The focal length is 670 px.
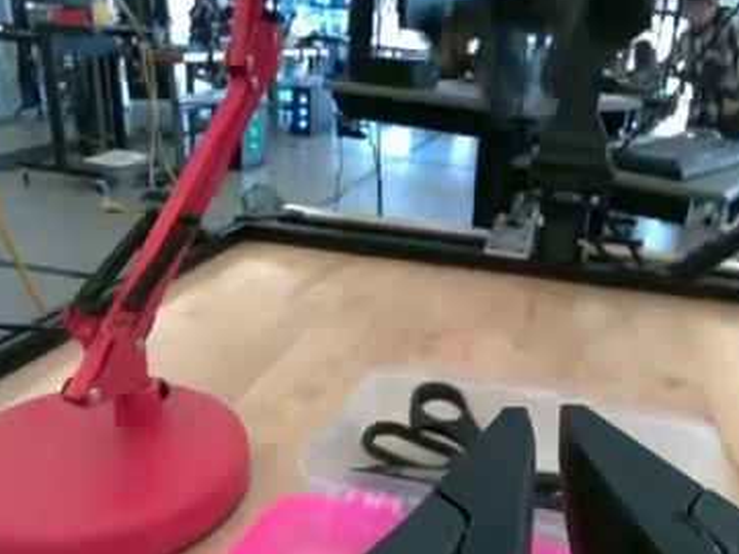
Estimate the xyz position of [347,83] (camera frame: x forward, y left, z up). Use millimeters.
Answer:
(1259, 34, 354)

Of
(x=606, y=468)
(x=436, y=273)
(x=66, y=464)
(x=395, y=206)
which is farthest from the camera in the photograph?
(x=395, y=206)

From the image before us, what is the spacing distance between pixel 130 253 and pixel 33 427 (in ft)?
0.346

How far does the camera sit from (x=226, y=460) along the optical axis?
0.358m

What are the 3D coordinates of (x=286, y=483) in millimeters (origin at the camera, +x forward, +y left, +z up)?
(376, 45, -115)

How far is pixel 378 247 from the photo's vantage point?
765 millimetres

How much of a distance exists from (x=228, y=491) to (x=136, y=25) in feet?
13.735

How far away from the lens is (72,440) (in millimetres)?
369

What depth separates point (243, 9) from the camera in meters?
0.425

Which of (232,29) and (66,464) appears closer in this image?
(66,464)

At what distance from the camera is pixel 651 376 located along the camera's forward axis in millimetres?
505

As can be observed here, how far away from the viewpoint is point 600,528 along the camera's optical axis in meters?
0.079

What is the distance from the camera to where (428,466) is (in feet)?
1.210

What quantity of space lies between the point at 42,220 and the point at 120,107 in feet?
3.275

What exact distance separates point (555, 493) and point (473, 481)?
311 mm

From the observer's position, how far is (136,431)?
0.376m

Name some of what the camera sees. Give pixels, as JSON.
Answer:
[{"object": "person", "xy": [711, 46]}]

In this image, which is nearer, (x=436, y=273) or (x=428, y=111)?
(x=436, y=273)
